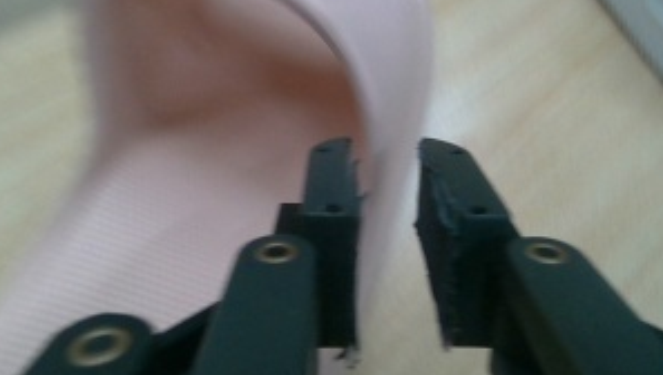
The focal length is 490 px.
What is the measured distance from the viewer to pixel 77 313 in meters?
0.151

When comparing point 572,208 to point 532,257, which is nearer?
point 532,257

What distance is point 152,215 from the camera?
16.8 cm

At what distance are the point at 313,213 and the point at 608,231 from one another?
151 mm

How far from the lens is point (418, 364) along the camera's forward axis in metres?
0.153

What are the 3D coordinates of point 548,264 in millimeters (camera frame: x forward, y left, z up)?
(71, -33, -12)

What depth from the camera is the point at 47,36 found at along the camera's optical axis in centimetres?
20.2

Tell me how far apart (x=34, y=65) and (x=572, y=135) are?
0.223m

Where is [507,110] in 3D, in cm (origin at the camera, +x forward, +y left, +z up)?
(20.8, -7.7, 3.4)

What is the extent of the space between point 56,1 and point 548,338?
231 millimetres

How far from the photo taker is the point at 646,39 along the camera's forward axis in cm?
23.0

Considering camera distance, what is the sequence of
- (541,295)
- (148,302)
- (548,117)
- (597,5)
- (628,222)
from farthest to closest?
1. (597,5)
2. (548,117)
3. (628,222)
4. (148,302)
5. (541,295)

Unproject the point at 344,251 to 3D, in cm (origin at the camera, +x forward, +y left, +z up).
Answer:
(8.2, -0.2, -1.1)

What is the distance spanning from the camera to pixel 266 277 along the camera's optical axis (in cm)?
7.1

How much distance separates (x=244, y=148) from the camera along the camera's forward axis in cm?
18.1

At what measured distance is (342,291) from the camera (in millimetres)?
83

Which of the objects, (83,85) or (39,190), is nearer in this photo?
(39,190)

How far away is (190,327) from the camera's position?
72 millimetres

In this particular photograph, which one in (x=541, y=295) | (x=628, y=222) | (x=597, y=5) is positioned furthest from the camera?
(x=597, y=5)

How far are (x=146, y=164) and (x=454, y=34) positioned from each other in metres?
0.149

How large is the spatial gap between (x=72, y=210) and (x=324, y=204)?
11.9cm

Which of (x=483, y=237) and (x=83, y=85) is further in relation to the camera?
(x=83, y=85)

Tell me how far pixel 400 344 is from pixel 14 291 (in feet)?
0.396
